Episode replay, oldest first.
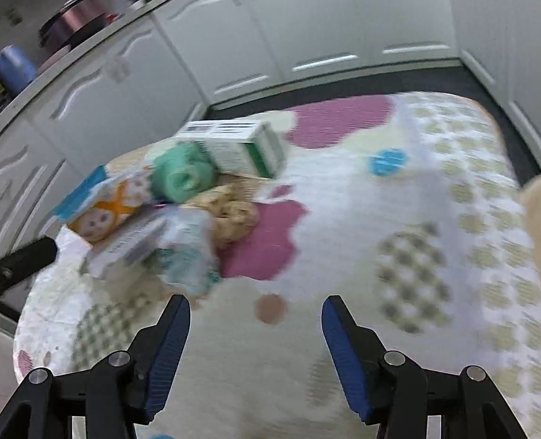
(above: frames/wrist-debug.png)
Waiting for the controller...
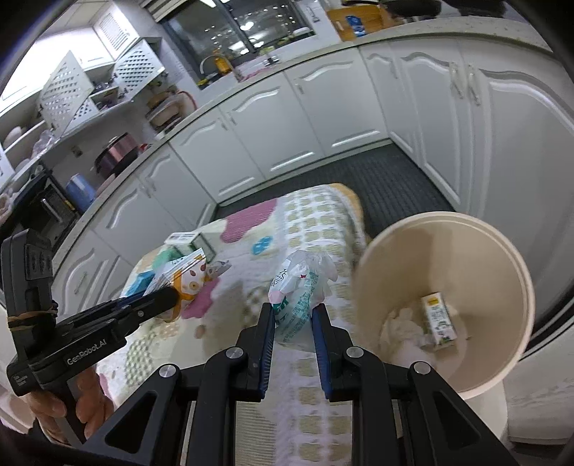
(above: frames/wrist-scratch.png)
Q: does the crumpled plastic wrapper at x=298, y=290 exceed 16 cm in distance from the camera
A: no
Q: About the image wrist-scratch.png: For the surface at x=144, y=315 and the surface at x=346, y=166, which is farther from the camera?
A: the surface at x=346, y=166
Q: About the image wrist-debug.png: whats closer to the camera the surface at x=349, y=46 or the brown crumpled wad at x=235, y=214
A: the brown crumpled wad at x=235, y=214
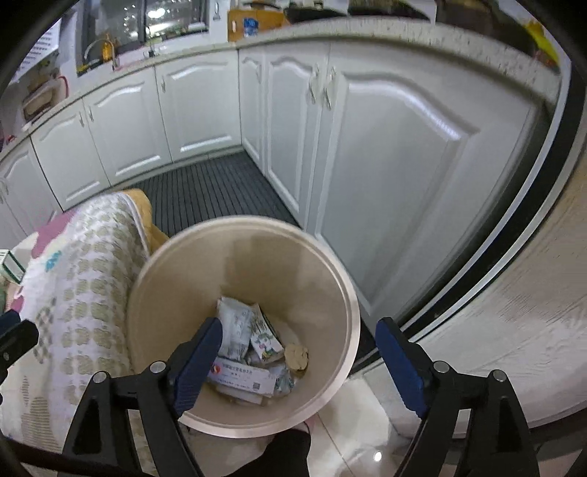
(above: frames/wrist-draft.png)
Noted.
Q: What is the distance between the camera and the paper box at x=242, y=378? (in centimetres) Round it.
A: roughly 36 cm
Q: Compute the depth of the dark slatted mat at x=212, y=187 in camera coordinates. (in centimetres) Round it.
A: roughly 110 cm
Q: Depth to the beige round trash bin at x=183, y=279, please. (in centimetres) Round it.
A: roughly 30 cm
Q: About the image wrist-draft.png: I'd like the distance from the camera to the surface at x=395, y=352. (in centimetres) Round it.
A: roughly 9 cm
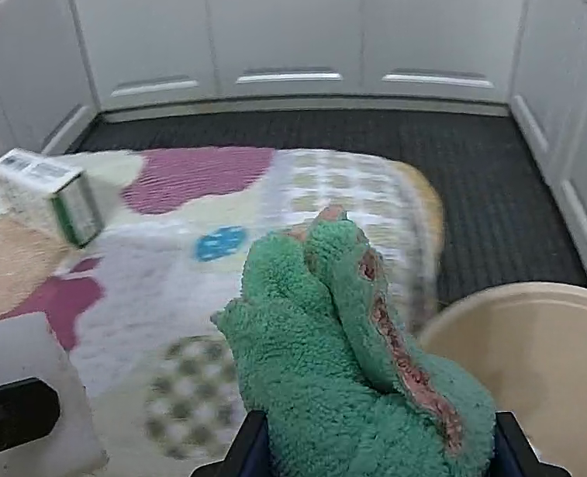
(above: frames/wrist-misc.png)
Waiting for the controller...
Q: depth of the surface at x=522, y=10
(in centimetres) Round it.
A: roughly 119 cm
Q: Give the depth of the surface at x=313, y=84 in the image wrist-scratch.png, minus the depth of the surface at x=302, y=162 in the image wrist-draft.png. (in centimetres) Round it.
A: 32 cm
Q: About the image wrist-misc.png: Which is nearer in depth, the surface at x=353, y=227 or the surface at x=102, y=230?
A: the surface at x=353, y=227
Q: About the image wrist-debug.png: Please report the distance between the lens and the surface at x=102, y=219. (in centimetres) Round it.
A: roughly 20 cm
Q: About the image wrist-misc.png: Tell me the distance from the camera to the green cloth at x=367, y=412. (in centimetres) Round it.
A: roughly 10 cm
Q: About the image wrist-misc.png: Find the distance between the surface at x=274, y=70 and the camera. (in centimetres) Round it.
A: roughly 146 cm
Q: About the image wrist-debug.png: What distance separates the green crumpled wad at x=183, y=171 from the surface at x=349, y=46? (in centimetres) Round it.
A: roughly 130 cm
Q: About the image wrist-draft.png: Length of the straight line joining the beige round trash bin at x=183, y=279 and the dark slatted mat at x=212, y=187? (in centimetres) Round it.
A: roughly 95 cm
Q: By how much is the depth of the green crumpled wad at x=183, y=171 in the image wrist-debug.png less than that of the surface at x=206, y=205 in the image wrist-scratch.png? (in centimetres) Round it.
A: 135 cm
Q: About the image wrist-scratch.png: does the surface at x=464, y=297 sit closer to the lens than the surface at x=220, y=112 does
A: yes
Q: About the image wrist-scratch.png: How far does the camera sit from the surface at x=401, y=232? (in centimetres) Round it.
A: roughly 31 cm
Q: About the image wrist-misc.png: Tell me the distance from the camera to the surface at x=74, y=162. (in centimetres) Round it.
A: roughly 40 cm
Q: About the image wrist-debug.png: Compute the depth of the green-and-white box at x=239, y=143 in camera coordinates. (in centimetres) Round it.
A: roughly 24 cm
